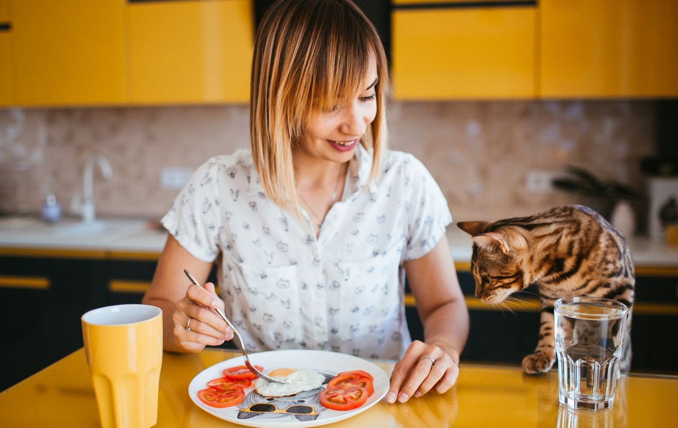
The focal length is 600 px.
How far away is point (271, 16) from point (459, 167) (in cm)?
171

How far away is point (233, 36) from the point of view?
2.46m

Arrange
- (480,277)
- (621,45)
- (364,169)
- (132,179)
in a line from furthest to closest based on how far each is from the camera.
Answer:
(132,179) → (621,45) → (364,169) → (480,277)

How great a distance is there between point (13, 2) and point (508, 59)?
2.12 meters

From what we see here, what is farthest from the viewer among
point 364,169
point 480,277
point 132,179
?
point 132,179

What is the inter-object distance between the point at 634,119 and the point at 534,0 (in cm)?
72

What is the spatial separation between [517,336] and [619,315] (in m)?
1.49

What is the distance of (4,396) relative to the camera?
86 centimetres

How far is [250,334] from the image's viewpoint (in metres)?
1.32

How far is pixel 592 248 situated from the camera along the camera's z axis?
796 mm

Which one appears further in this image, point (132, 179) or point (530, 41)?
point (132, 179)

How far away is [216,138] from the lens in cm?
284

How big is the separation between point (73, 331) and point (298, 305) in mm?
1538

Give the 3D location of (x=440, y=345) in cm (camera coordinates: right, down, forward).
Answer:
(17, 22, 103)

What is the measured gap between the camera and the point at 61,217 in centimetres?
296

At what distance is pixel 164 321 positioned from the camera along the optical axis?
1.12 meters

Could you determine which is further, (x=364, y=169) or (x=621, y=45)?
(x=621, y=45)

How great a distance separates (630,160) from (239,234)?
1.96 metres

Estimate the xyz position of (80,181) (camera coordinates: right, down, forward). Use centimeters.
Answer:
(-128, -16, 298)

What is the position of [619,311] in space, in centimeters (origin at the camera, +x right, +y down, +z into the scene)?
(35, 12, 75)

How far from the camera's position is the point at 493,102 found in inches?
104

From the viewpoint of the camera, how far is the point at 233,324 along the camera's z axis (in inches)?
51.3

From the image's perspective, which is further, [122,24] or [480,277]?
[122,24]
